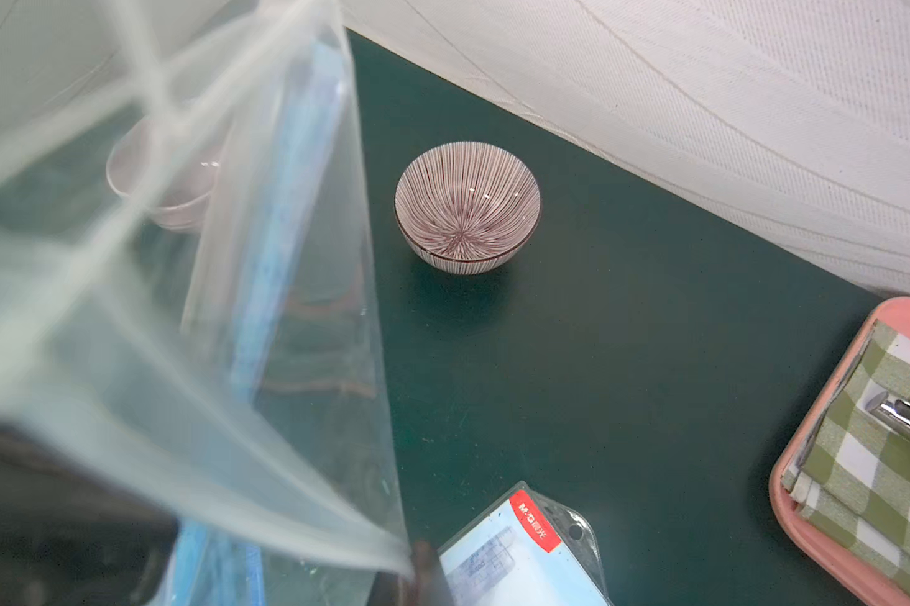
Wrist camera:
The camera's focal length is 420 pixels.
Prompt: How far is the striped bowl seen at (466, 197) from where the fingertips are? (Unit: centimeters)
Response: 33.1

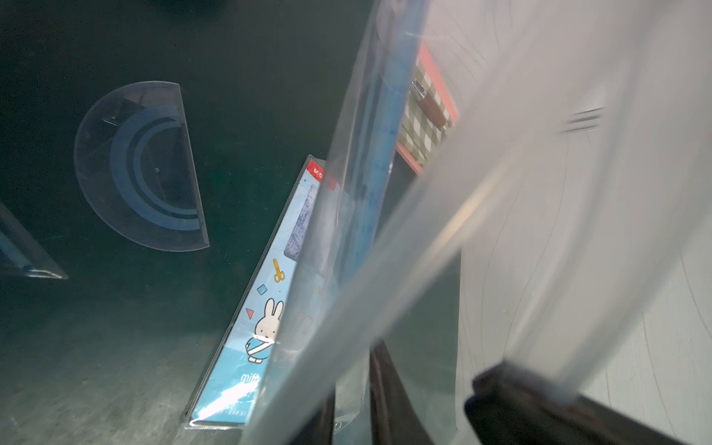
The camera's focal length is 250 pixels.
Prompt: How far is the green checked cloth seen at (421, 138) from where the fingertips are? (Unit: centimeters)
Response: 41.0

